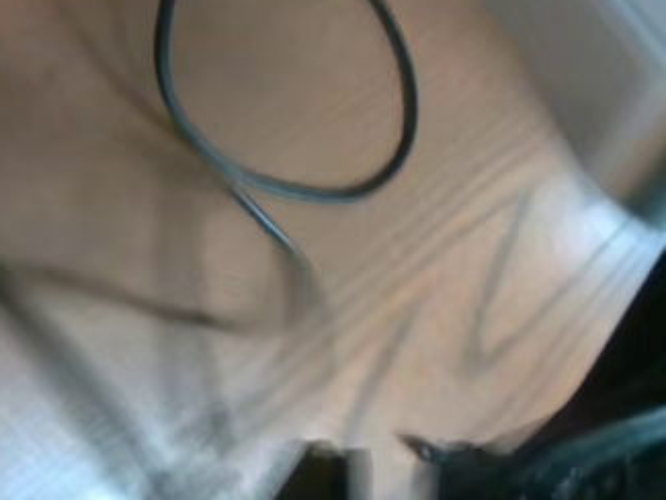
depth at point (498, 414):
0.340 m.
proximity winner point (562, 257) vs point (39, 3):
Point (39, 3).
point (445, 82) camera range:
0.340 m.
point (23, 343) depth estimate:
0.224 m.
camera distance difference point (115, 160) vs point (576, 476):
0.141 m.
